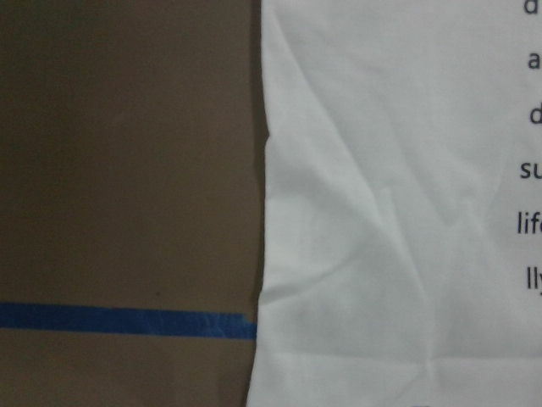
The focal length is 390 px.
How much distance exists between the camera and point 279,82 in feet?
0.50

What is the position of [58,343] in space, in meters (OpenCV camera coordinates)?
(-0.080, 0.052, 0.148)

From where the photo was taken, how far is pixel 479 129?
157 millimetres

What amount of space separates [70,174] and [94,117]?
0.075ft

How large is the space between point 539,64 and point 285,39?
0.10 meters

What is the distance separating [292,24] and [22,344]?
15.8cm

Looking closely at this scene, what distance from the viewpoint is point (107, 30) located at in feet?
0.48

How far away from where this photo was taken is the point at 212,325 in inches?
5.98

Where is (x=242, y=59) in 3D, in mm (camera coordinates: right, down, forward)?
(-11, -56, 151)

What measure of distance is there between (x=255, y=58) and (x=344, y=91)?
3.7cm

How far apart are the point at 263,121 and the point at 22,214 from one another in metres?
0.10

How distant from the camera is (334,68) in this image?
15.2 cm

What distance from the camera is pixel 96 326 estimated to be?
0.15m

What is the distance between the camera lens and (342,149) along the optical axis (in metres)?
0.15

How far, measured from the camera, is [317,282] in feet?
0.50

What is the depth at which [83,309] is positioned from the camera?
148mm

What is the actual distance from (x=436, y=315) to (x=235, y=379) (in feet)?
0.27

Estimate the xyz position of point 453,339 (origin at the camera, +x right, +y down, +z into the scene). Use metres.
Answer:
(0.072, 0.053, 0.156)
